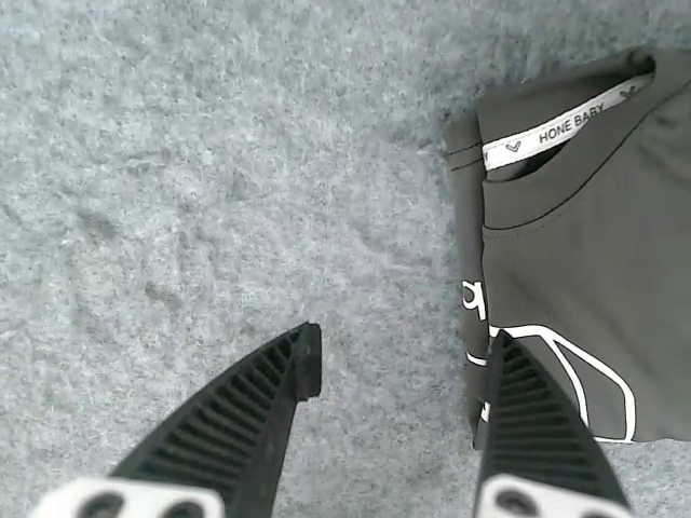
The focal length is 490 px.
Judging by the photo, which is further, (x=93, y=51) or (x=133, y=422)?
(x=133, y=422)

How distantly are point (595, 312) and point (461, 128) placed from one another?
93 mm

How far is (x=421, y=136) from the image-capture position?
20.2cm

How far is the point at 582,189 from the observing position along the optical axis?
0.188 metres

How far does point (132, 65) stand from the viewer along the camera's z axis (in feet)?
0.644

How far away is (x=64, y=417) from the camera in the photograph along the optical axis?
25.3cm

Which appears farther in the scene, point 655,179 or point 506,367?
point 655,179

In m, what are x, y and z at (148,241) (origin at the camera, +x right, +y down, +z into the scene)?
(-0.086, -0.006, 0.220)

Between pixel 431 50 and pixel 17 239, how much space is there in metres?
0.197

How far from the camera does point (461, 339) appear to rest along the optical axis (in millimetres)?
231

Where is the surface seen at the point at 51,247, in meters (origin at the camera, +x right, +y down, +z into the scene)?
(-0.131, -0.003, 0.223)

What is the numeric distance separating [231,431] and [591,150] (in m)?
0.162

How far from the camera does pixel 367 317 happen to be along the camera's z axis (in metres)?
0.229

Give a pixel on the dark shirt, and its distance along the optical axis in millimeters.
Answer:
(572, 248), 196 millimeters

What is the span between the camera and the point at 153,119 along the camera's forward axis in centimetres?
20.3

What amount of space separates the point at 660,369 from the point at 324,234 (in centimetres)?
15.3

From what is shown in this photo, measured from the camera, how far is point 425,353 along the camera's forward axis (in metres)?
0.234

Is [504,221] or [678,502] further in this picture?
[678,502]
